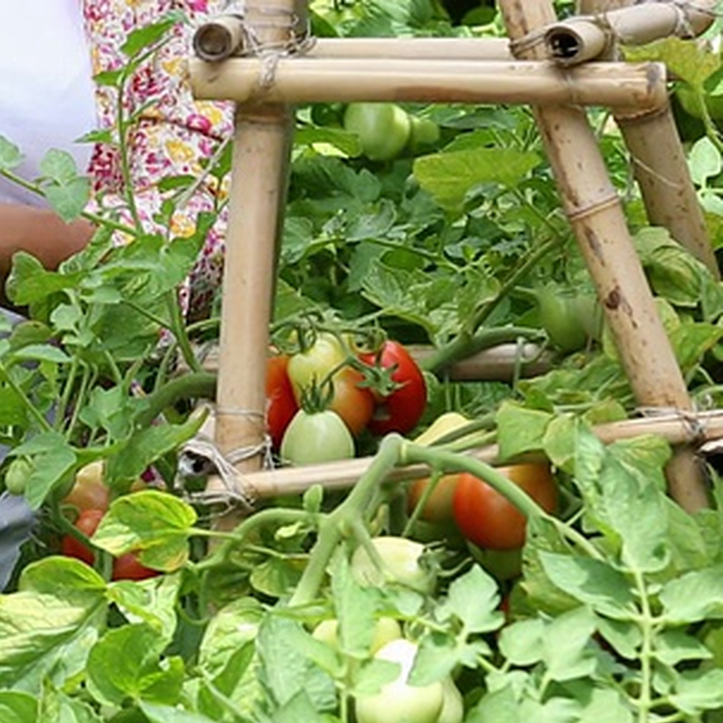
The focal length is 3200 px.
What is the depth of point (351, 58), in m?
1.708
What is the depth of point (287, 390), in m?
1.881
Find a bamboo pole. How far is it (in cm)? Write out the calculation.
Position in the image: (428, 82)
Endpoints: (189, 82), (666, 91)
Size in the image = √((666 - 189)² + (91 - 82)²) = 477 px
Actual size ≈ 25.1 cm
Depth = focal length × actual size / size in the image = 3200 × 25.1 / 477 = 168.4 cm
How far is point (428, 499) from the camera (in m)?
1.751
